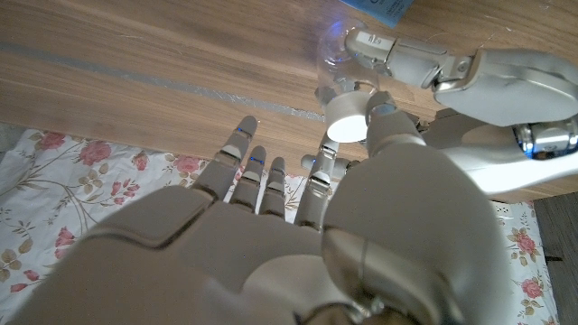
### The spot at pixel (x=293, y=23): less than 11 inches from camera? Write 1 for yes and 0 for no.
1

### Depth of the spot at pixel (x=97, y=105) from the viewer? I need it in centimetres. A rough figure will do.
36 centimetres

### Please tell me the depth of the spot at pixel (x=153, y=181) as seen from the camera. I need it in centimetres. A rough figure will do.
50 centimetres

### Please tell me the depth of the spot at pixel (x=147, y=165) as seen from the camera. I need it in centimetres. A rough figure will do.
51 centimetres

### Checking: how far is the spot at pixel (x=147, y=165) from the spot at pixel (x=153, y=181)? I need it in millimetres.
40 millimetres

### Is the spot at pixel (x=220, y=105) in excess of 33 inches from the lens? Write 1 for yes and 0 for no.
0

